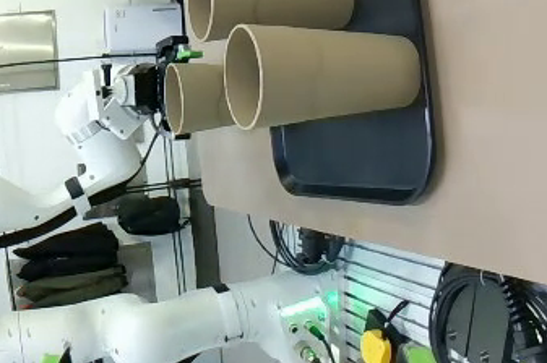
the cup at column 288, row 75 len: 17.0 centimeters
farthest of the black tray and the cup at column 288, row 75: The black tray
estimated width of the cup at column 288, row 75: 7.0 centimeters
